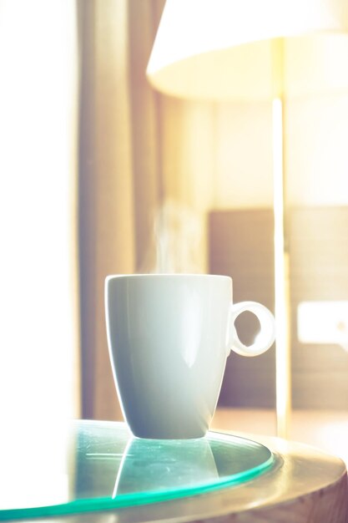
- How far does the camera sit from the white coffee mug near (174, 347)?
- 71.3 cm or so.
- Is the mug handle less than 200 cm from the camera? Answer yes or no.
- yes
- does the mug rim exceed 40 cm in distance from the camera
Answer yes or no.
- yes
